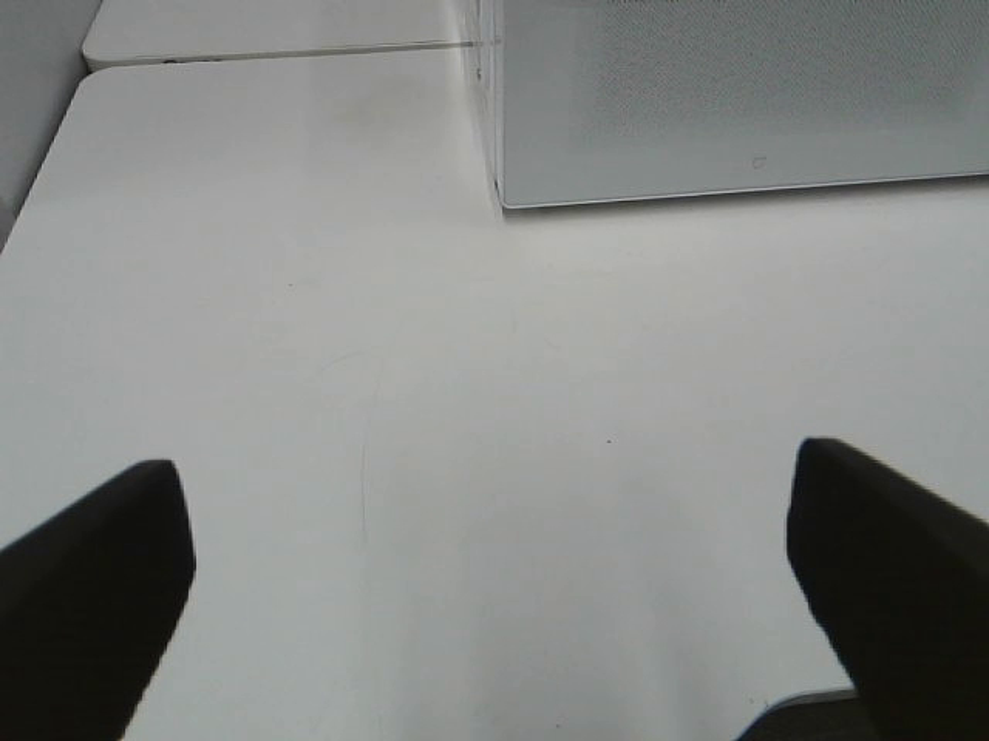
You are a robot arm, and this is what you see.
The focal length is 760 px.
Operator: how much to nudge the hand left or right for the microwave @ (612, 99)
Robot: 7.9 cm right.
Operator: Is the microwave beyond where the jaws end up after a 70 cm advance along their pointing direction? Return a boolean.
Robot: False
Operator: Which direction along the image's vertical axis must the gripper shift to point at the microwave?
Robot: Up.
